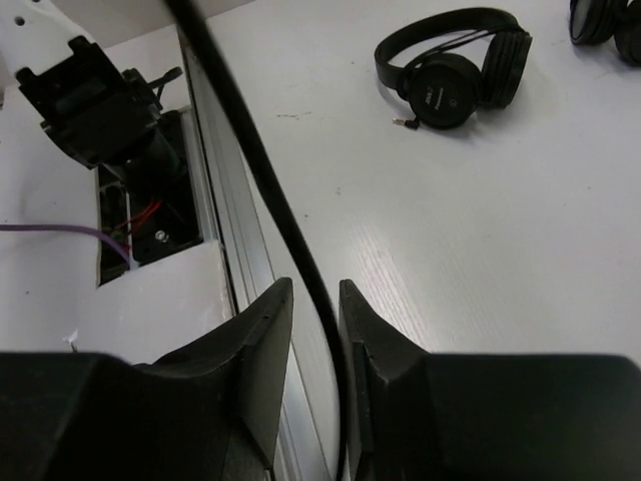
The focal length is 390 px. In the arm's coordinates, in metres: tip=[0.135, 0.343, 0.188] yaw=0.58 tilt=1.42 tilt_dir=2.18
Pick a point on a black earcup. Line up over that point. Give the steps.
Black earcup: pixel (446, 87)
Where the gripper would land: (366, 381)
Gap right in the picture ≈ 0.091 m
Gap up in the picture ≈ 0.245 m
Picture right, in the arm's axes = (cos(yaw), sin(yaw)) = (cos(0.58), sin(0.58)) = (0.836, 0.548)
Picture up, in the arm's axes = (-sin(yaw), cos(yaw)) = (-0.548, 0.836)
Move = gap right · picture right + gap up · picture up = 0.091 · (0.836, 0.548) + 0.245 · (-0.548, 0.836) = (-0.058, 0.255) m
Goal = tip + move = (0.135, 0.343) + (-0.058, 0.255) = (0.077, 0.598) m
Length of the move = √((-0.058)² + 0.255²) = 0.262 m
Already lined up (within 0.02 m)? 0.262 ≥ 0.02, so no
